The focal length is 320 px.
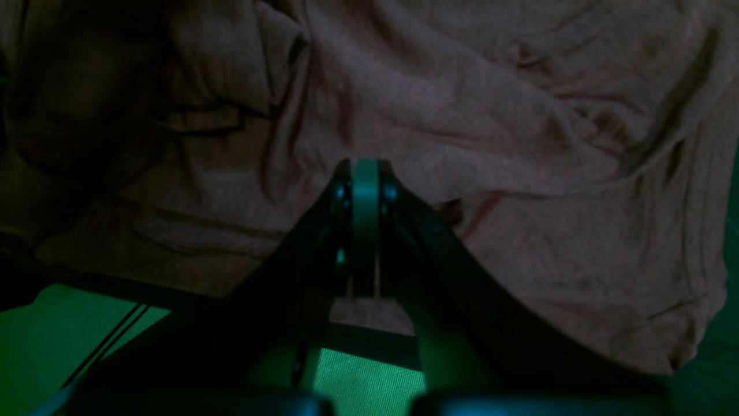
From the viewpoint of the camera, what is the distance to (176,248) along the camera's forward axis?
0.16m

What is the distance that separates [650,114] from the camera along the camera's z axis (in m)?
0.14

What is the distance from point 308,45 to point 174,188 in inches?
3.70

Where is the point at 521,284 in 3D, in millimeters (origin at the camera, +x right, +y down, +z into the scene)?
(74, 37, 154)

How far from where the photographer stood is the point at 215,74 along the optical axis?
0.14 m

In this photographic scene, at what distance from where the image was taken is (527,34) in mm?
137

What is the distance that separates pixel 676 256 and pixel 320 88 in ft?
0.63

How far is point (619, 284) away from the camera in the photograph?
0.514ft

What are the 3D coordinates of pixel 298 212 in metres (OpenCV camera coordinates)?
(-0.034, 0.002, 0.150)

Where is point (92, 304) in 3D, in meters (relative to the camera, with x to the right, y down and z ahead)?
(-0.896, 0.308, 1.008)

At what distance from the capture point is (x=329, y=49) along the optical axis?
138 mm

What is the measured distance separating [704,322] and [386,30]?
0.21m

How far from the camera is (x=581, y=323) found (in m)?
0.16

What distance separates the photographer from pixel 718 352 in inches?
6.40

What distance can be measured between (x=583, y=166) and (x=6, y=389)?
72.51 inches

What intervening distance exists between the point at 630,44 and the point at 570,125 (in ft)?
0.14

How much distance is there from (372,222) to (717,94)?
16.9cm

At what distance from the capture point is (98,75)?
0.440ft
